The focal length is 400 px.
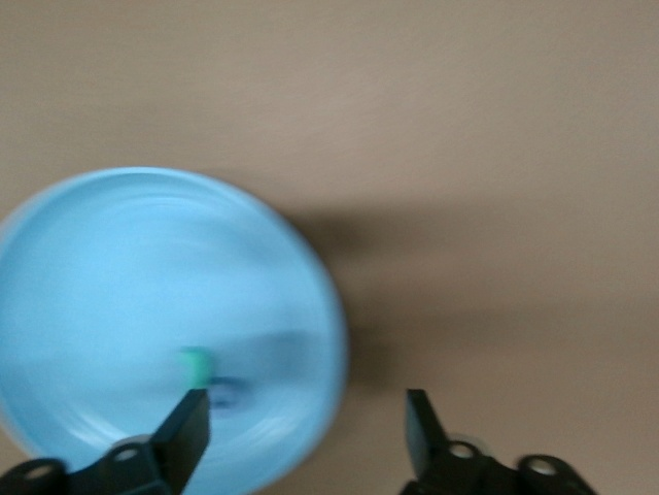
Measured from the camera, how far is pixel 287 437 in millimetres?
231

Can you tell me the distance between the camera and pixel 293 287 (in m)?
0.219

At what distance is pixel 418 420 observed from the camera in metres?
0.128

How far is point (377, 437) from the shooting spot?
25.3cm

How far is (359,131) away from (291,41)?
0.192ft

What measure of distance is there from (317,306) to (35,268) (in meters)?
0.159

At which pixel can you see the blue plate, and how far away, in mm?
(125, 269), 227 mm

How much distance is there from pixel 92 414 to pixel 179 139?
0.174m

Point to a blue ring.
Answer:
(229,391)

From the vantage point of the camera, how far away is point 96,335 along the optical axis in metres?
0.234

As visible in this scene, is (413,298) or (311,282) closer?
(311,282)

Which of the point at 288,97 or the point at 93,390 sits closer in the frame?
the point at 288,97

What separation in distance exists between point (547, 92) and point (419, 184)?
0.272 feet

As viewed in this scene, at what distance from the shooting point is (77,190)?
0.670 ft

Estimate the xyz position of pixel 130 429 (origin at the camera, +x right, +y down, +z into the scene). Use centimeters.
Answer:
(-12.4, 10.9, 24.3)

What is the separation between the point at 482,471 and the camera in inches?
3.99

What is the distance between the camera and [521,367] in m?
0.244

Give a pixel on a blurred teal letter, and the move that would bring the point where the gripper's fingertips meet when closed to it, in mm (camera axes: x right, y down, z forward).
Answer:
(196, 363), offset (-71, 4, 73)

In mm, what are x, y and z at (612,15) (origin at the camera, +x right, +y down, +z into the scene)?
(145, -122, 206)
